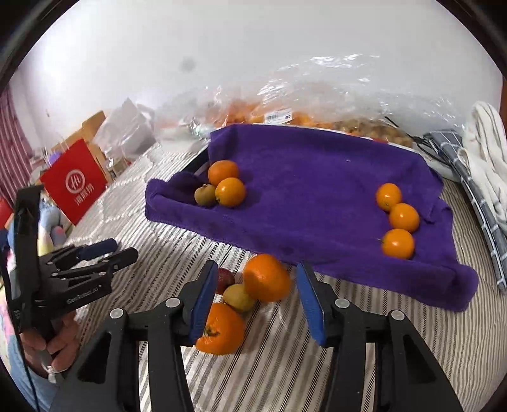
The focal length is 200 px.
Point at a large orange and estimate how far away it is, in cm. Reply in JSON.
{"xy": [266, 277], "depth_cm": 13.5}
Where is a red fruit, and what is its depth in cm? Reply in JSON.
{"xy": [226, 279], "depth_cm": 15.2}
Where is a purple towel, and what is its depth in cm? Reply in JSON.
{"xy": [301, 177], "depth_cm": 24.8}
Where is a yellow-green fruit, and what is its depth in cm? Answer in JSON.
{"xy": [238, 296], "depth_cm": 13.9}
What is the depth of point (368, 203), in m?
0.20
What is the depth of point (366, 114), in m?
0.29
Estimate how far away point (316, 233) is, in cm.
18.6
